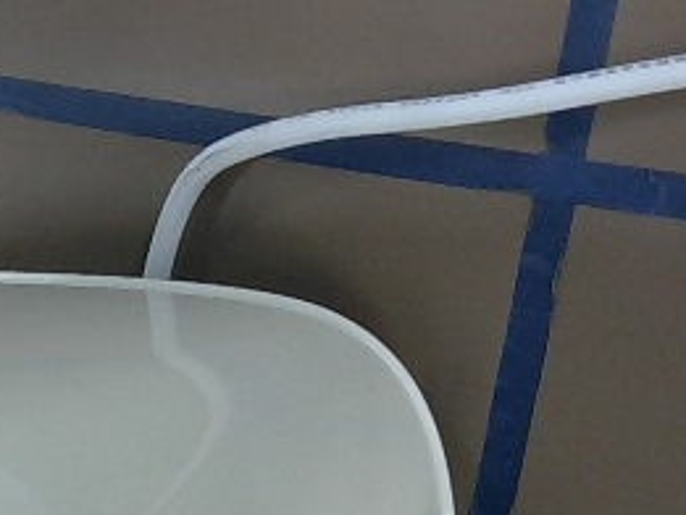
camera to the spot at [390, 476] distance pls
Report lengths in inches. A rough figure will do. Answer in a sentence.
Relative to the camera, the spot at [390, 476] sits at a depth of 10 in.
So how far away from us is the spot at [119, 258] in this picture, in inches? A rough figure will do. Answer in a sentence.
Along the camera's viewing axis, the spot at [119, 258] is 13 in out.
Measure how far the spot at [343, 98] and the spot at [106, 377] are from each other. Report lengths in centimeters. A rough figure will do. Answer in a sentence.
distance from the spot at [343, 98] to the spot at [106, 377] is roughly 12 cm
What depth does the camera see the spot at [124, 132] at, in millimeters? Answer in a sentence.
In this image, the depth of the spot at [124, 132] is roughly 327 mm.
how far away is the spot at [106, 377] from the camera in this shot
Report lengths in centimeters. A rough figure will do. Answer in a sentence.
The range from the camera to the spot at [106, 377] is 21 cm.
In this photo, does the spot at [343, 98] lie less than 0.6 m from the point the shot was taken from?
yep
